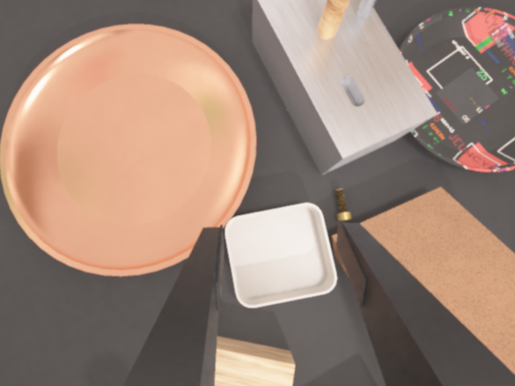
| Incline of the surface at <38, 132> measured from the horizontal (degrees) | 21 |
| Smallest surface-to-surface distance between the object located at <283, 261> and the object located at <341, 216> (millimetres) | 17 |
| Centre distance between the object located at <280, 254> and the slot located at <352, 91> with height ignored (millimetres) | 130 |
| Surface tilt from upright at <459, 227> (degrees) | 53 |
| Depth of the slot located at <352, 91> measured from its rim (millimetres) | 15 |
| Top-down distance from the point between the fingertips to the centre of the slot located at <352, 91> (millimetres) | 122 |
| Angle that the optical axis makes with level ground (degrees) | 84 |
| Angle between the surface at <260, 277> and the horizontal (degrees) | 0 |
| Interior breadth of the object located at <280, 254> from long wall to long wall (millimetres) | 70 |
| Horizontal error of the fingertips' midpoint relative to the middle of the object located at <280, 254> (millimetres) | 24 |
